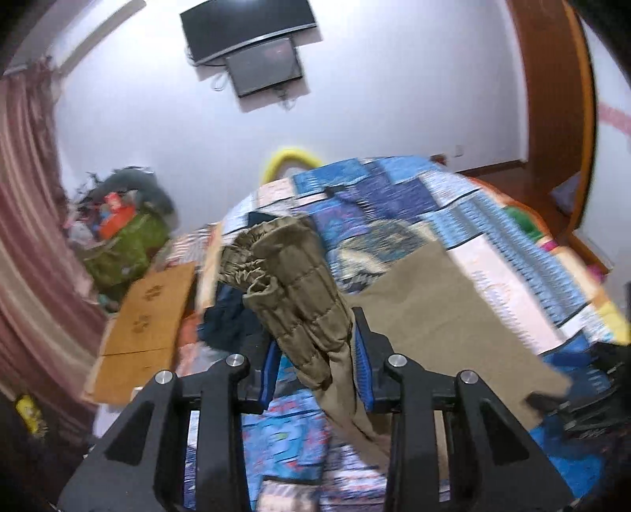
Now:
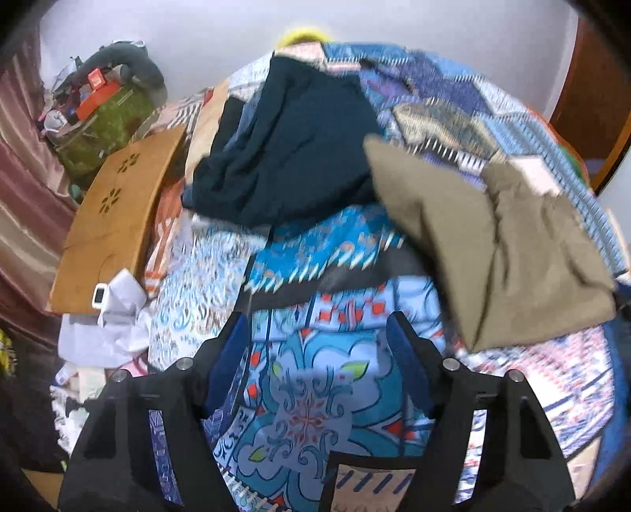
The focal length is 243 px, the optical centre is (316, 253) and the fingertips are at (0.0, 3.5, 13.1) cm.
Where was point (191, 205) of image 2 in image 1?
[203, 339]
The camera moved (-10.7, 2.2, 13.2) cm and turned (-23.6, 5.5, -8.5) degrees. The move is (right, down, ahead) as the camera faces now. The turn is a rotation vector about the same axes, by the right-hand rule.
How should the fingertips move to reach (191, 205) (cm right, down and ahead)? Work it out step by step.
Match in image 1: (203, 339)
Lens distortion: too large to triangulate
Depth ≈ 29.2 cm
Right of the camera ≈ -17.0 cm
Down from the camera ≈ -6.5 cm
Offset = (right, down, depth) − fingertips = (-17.0, -6.5, 29.2) − (0.0, 3.5, 13.1) = (-17.0, -10.0, 16.1) cm
Is that point where the fingertips would close? no
